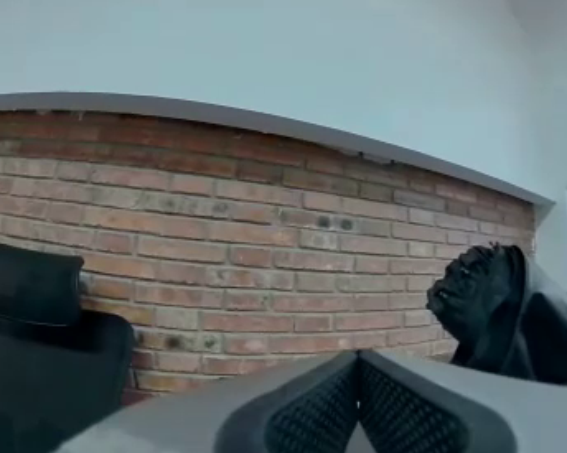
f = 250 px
Of point [467, 155] and point [374, 432], the camera is closer to point [374, 432].
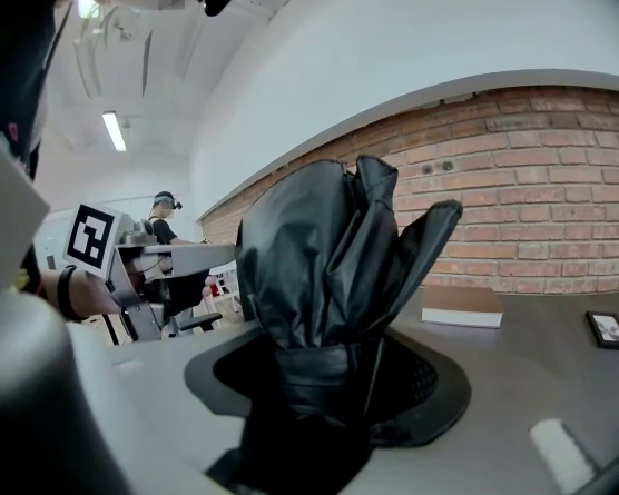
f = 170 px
Of point [267, 332] and point [424, 207], the camera is closer to point [267, 332].
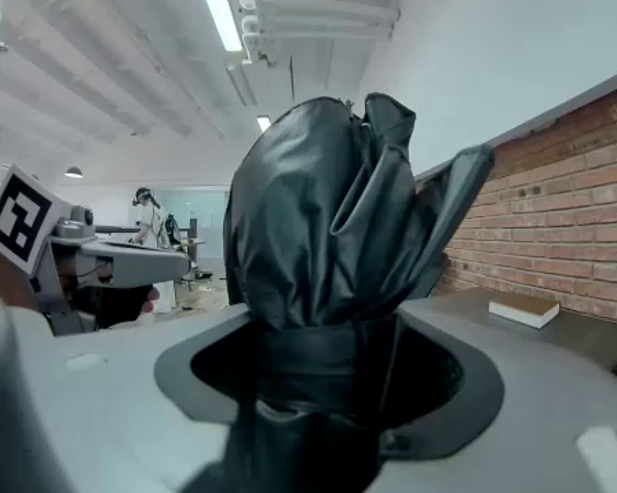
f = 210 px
Of point [183, 196] and point [230, 86], the camera is closer to point [230, 86].
